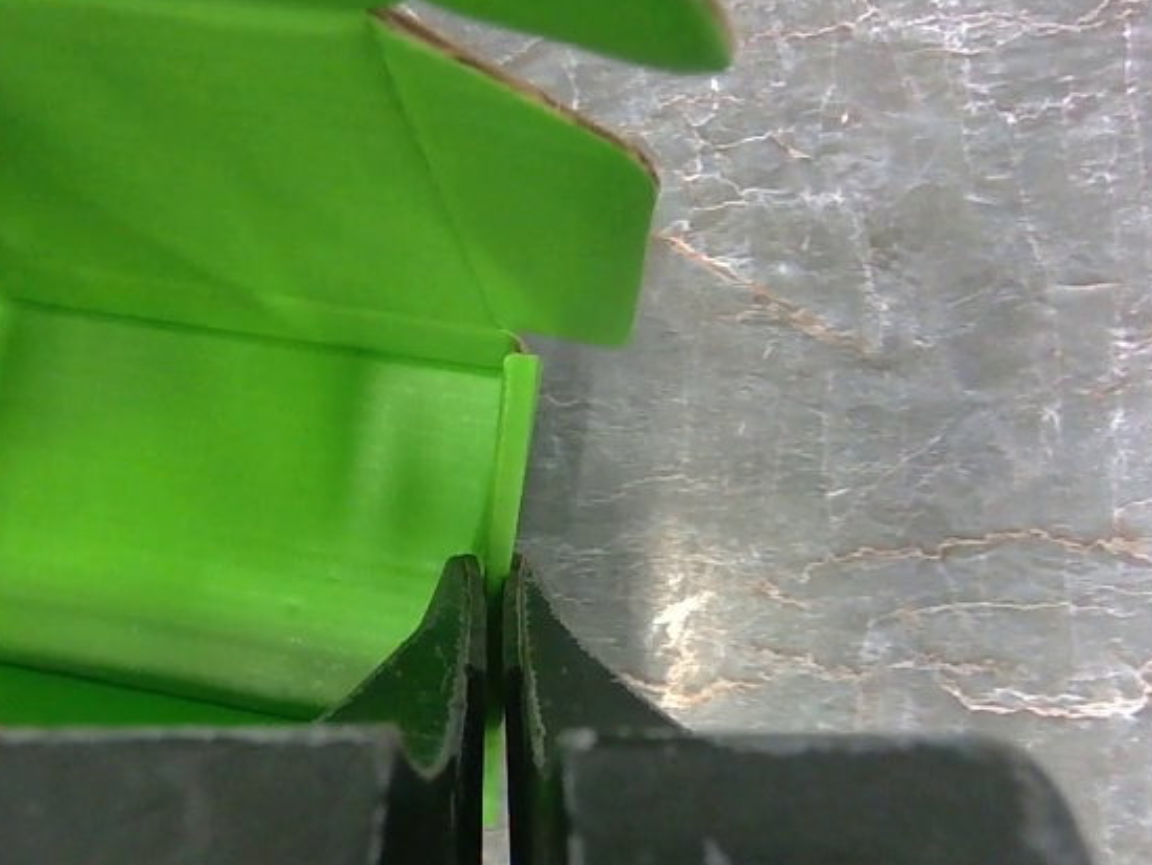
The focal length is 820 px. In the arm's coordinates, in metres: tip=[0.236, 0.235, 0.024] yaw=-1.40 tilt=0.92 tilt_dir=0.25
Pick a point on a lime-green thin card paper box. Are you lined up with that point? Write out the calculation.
Lime-green thin card paper box: at (219, 242)
Where the gripper would land, going straight down: (500, 575)
Error right in the picture ≈ -0.038 m
Error up in the picture ≈ 0.054 m
Picture right, in the arm's axes = (cos(yaw), sin(yaw)) = (cos(-1.40), sin(-1.40)) = (0.170, -0.985)
Picture up, in the arm's axes = (-sin(yaw), cos(yaw)) = (0.985, 0.170)
Move = error right × picture right + error up × picture up = -0.038 × (0.170, -0.985) + 0.054 × (0.985, 0.170) = (0.047, 0.047) m
Target = tip + move = (0.236, 0.235) + (0.047, 0.047) = (0.283, 0.282) m
Distance to move = √(0.047² + 0.047²) = 0.066 m
Lined up (within 0.02 m)? 0.066 ≥ 0.02, so no
